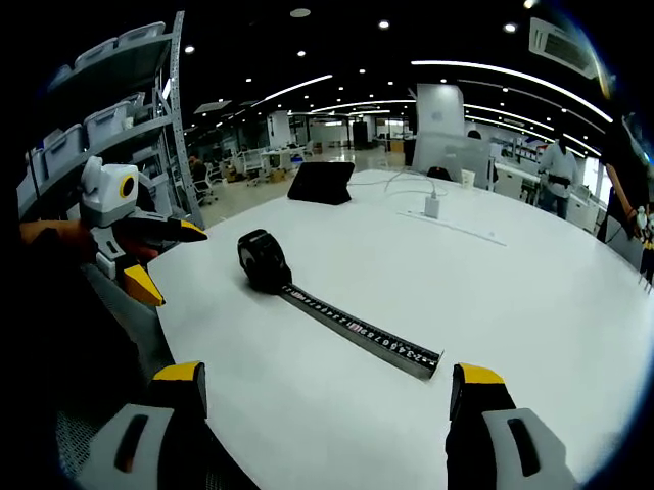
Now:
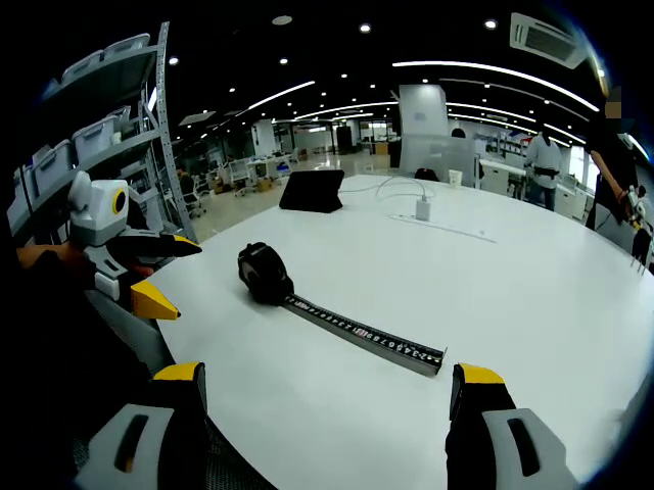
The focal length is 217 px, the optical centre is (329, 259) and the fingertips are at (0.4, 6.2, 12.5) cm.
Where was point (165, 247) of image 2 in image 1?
[171, 232]
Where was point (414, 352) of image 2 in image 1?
[409, 352]
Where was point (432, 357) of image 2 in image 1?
[427, 359]
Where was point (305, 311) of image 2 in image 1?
[300, 302]
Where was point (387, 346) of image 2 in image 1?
[381, 344]
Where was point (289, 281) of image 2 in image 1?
[287, 270]
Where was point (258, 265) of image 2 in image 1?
[256, 252]
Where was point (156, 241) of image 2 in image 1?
[163, 225]
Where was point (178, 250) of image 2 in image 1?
[184, 236]
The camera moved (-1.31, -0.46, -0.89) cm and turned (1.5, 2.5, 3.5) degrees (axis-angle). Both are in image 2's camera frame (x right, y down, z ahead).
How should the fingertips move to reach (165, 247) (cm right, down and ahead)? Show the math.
Match in image 1: (171, 232)
Lens distortion: too large to triangulate
Depth ≈ 21.5 cm
Right of the camera ≈ -20.6 cm
Down from the camera ≈ -1.6 cm
From the fingertips = (right, down, depth) − fingertips = (-20.6, -1.6, 21.5) − (0.4, 6.2, 12.5) = (-21.0, -7.8, 9.0) cm
Between the fingers? no
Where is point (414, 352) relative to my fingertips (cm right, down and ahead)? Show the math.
Match in image 1: (409, 352)
Lens distortion: too large to triangulate
Depth ≈ 20.8 cm
Right of the camera ≈ 9.3 cm
Down from the camera ≈ 10.1 cm
From the fingertips = (right, down, depth) − fingertips = (9.3, 10.1, 20.8) − (0.4, 6.2, 12.5) = (8.9, 3.9, 8.3) cm
Between the fingers? no
